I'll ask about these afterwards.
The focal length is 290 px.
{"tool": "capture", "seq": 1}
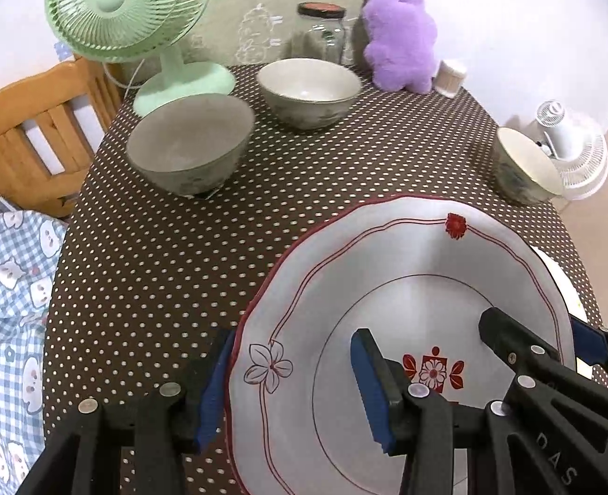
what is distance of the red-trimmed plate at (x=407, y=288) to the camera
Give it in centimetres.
13.0 cm.
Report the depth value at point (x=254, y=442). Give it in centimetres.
I'd say 8.4 cm.
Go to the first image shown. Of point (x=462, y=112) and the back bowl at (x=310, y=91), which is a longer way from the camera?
Point (x=462, y=112) is further away.
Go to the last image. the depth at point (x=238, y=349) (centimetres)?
Close to 9.6 cm.
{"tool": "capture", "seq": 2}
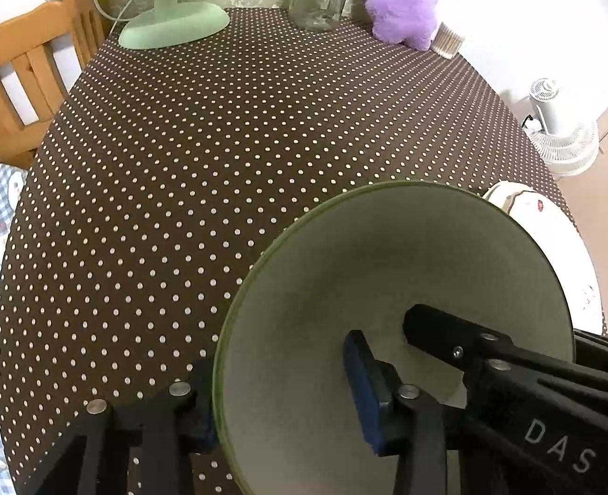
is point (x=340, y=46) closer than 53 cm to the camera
yes
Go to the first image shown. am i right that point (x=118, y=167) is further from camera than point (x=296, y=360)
yes
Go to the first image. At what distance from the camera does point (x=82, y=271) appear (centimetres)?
Point (x=82, y=271) sits about 22.4 cm away.
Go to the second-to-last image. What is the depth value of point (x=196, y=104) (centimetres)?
The depth is 26.4 cm.
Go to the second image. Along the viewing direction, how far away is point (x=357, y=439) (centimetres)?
Roughly 9.0 cm from the viewpoint.
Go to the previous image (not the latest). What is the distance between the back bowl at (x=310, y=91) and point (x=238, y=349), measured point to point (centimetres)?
Just about 35.1 cm.
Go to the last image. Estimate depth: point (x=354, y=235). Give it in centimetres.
The depth is 9.5 cm.
